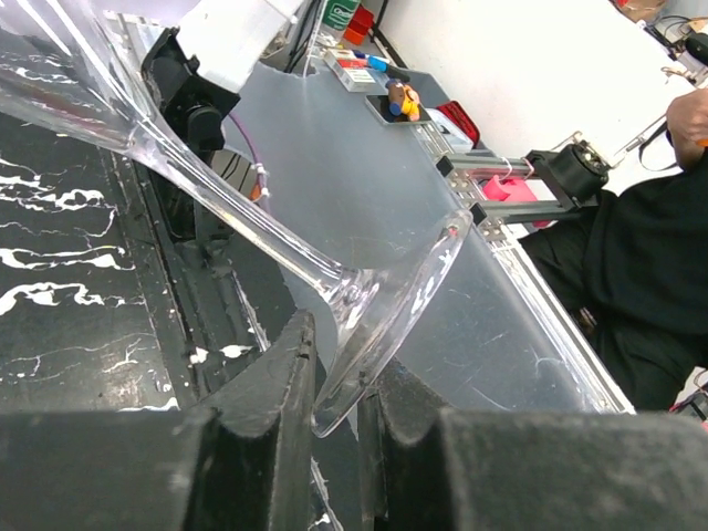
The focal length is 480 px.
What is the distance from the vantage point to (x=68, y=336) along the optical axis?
0.382 metres

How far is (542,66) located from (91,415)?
2.538 meters

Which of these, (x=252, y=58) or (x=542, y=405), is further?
(x=542, y=405)

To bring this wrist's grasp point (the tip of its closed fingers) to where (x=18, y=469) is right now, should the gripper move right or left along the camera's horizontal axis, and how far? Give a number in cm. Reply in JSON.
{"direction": "left", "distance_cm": 1.6}

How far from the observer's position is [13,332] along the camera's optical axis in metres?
0.364

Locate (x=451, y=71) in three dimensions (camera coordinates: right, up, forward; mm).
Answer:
(528, 1049, 2600)

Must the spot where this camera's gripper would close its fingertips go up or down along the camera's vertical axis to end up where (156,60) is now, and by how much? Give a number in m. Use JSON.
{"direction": "up", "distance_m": 0.212}

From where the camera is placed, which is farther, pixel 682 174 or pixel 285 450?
pixel 682 174

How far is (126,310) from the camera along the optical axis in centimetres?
41.9

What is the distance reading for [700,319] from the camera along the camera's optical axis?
89.8 cm

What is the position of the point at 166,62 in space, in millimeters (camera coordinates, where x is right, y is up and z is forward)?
(-173, 187, 435)

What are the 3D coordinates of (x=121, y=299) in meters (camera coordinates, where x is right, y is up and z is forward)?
(-0.210, -0.030, 0.424)

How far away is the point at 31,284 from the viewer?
0.392 metres

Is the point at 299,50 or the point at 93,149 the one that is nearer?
the point at 93,149

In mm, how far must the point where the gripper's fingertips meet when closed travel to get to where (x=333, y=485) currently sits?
320

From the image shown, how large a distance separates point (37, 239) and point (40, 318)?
80 millimetres

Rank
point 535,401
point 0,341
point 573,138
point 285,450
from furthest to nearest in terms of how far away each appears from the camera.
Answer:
1. point 573,138
2. point 535,401
3. point 0,341
4. point 285,450

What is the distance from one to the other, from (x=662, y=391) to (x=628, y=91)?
1.553 meters

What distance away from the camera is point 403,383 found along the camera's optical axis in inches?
3.63

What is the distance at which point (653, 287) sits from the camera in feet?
3.011

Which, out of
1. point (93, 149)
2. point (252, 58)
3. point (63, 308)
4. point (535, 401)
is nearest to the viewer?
point (63, 308)

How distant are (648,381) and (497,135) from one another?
69.84 inches

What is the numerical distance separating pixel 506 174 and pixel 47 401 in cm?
82.8

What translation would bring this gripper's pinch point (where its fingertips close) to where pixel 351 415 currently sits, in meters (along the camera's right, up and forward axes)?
(0.003, -0.127, 0.317)

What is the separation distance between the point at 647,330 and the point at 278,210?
768mm

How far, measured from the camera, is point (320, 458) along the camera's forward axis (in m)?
0.425

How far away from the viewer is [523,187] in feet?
3.176
